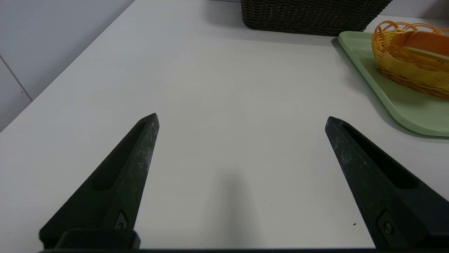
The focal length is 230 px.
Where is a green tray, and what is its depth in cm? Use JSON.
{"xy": [418, 110], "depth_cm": 28.5}
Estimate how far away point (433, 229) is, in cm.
6.3
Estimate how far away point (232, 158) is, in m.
0.22
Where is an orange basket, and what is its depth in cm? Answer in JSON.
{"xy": [415, 69], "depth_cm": 29.7}
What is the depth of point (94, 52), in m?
0.34
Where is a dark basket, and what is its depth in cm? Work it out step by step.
Location: (310, 17)
Opposite edges: (242, 18), (374, 18)
Span in the image = 374 − 242 = 132 px
Actual span ≈ 23.6 cm
Distance = focal length × actual span / span in the image = 230 × 23.6 / 132 = 41.1 cm
